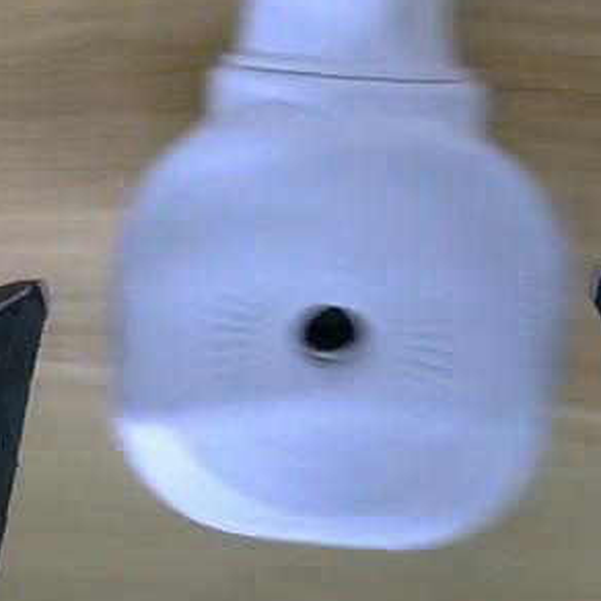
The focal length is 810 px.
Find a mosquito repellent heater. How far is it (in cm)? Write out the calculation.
Location: (336, 324)
Endpoints: (141, 181), (549, 211)
Apparent span = √((549 − 141)² + (211 − 181)²) = 409 px
Physical span ≈ 5.1 cm
Depth = focal length × physical span ÷ apparent span = 810 × 5.1 ÷ 409 = 10.1 cm
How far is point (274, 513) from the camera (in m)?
0.10
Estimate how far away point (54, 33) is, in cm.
13.8
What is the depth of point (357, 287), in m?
0.10
